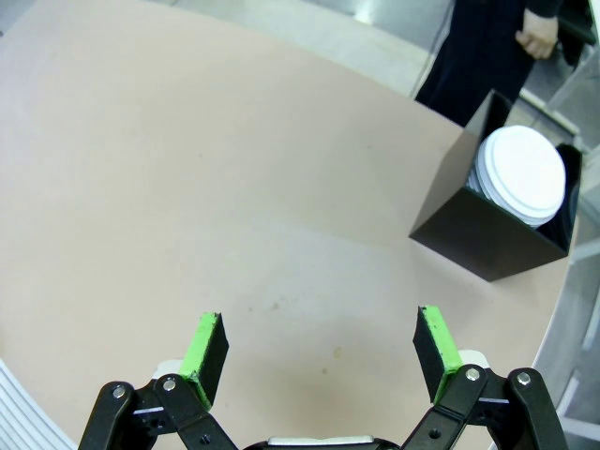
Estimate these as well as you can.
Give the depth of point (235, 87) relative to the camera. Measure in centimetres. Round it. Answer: About 41 cm.
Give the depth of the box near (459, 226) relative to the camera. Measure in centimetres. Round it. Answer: About 27 cm.
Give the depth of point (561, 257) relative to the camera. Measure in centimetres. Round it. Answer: About 22 cm.
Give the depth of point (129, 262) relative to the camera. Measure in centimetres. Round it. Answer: About 35 cm.
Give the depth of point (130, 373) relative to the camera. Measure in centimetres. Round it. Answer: About 32 cm.
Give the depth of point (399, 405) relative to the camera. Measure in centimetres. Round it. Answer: About 31 cm.
